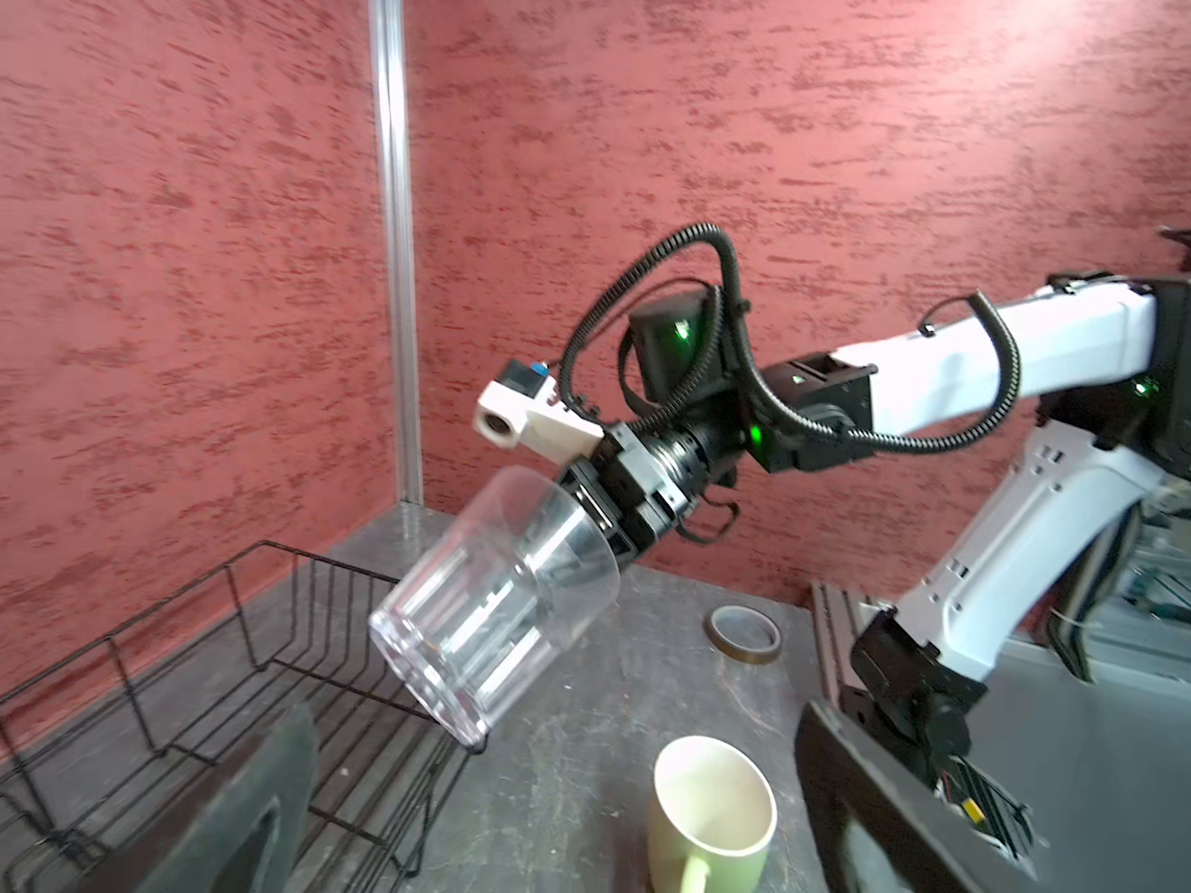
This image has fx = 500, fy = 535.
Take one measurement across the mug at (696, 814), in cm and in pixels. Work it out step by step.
Actual span ~ 8.5 cm
Edge pixels: (650, 814), (776, 814)
Span in pixels = 776 - 650 = 126 px
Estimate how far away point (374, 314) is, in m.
0.85
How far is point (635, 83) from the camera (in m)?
0.68
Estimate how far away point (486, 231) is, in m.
0.81
